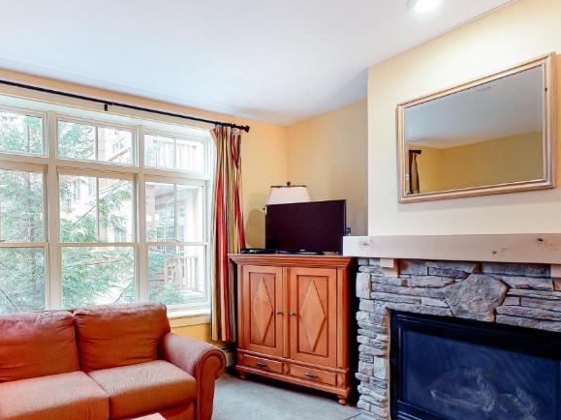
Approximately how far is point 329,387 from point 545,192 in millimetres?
1973

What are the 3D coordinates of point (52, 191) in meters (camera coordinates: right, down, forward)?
(-1.85, -0.16, 2.88)

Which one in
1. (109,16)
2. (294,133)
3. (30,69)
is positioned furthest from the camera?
(294,133)

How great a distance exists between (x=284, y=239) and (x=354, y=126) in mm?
1269

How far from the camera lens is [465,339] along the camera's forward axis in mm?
2702

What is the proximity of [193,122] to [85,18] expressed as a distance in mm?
1617

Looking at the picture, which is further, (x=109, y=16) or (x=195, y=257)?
(x=195, y=257)

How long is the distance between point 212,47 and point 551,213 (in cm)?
221

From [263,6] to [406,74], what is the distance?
3.93ft

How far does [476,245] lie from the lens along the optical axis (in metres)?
2.52

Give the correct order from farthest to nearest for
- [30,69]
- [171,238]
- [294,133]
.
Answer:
[294,133] > [171,238] > [30,69]

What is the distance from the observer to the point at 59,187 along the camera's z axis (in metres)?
2.94

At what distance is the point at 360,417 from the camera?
9.78 feet

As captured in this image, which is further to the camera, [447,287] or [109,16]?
[447,287]

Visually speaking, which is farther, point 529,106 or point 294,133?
point 294,133

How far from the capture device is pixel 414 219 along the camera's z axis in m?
2.93

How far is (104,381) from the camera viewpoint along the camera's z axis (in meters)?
2.26

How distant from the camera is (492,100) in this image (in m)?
2.61

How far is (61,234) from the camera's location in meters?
2.93

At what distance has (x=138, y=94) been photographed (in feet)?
11.0

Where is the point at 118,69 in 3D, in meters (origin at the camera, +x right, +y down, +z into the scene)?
(-1.26, -1.08, 2.87)

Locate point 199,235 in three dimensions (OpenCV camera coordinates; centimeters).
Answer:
(-87, 27, 395)

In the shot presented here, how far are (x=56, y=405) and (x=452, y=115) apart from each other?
2.93 meters
